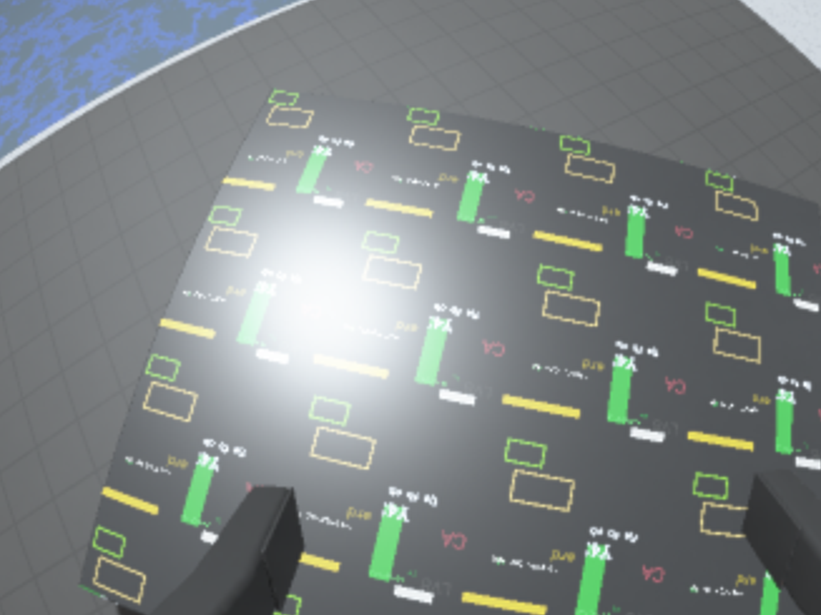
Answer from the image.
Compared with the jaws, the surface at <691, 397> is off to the right.
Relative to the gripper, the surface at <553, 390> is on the right.
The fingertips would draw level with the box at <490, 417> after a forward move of 9 cm.
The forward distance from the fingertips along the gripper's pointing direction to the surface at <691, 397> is 9 cm.
